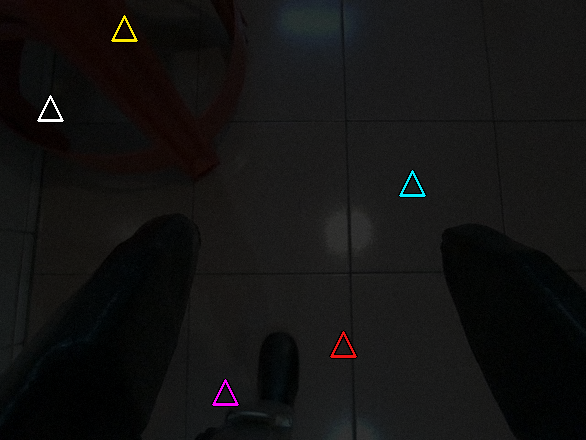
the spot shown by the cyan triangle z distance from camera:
70.9 cm
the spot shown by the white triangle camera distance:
72.4 cm
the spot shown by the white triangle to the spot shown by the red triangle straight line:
71.5 cm
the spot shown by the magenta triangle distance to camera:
63.6 cm
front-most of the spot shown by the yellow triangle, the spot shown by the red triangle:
the spot shown by the yellow triangle
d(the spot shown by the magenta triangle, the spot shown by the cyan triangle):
50.8 cm
